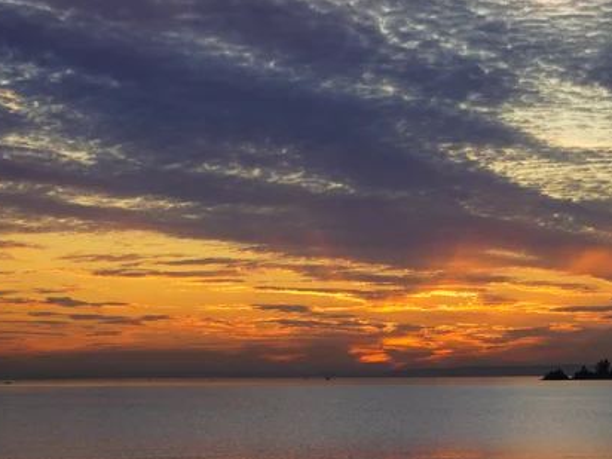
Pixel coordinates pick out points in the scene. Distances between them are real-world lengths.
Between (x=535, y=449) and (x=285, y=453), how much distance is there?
48.7ft

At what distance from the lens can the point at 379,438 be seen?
75.4 metres

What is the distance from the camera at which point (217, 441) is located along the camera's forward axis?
71.9 meters

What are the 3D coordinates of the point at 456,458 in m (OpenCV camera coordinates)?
(8.02, 12.18, 55.37)

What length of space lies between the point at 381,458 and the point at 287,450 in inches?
305

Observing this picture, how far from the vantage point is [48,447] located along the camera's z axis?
66.9 meters

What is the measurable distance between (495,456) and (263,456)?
41.7 ft

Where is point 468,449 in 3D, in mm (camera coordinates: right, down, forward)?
(9747, 13188, 62388)

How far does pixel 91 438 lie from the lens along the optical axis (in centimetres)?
7738

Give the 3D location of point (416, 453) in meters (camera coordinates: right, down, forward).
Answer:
(6.28, 12.74, 59.19)

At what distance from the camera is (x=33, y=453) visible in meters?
61.3

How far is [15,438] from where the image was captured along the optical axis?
255 ft

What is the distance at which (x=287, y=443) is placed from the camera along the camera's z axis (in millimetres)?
69519

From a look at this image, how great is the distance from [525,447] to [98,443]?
28.6m

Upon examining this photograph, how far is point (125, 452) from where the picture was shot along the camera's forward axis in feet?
204

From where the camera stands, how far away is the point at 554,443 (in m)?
67.3

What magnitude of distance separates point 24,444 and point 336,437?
2208 cm
